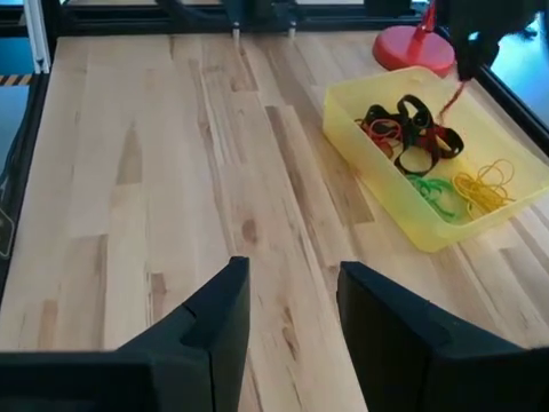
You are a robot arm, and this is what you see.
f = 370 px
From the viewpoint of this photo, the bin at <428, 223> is 0.398m away.
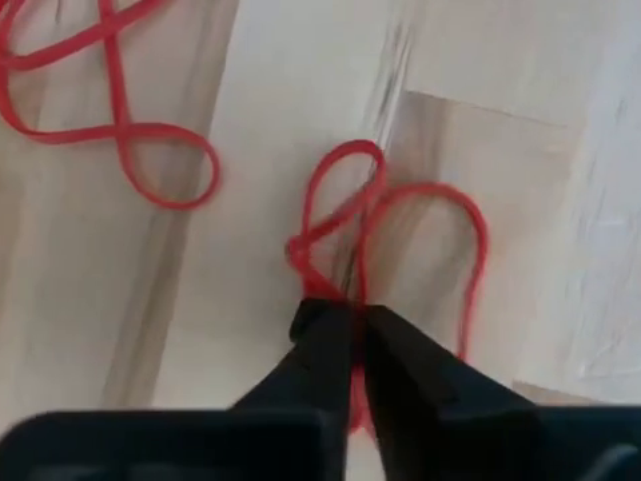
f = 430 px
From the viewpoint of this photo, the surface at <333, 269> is 0.089m away.
